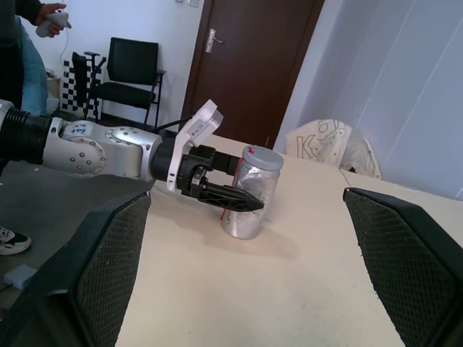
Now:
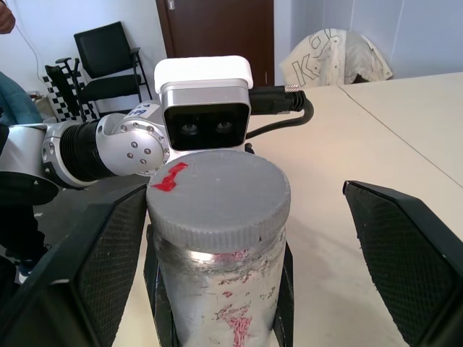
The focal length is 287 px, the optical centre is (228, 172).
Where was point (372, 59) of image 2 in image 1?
[368, 160]
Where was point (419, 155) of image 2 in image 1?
hidden
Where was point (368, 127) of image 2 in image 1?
hidden
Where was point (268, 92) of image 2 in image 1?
moved
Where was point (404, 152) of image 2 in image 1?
hidden
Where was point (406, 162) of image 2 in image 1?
hidden
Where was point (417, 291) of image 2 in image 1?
on the gripper
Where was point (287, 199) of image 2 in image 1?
moved
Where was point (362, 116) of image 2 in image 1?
hidden
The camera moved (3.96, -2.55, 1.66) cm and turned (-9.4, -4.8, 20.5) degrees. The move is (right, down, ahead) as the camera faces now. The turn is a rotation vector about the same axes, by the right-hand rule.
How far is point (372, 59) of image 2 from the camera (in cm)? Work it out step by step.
In image 1: (368, 160)
Lens distortion: small
Corrected for the turn = (368, 160) rotated by (9.4, 4.8, -20.5) degrees = (381, 54)
Parallax in x = 381 - 372 = 9 px, too small to triangulate
Depth ≈ 115.3 cm
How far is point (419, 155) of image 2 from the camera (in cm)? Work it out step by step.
In image 1: hidden, so can't triangulate
Depth ≈ 39.7 cm
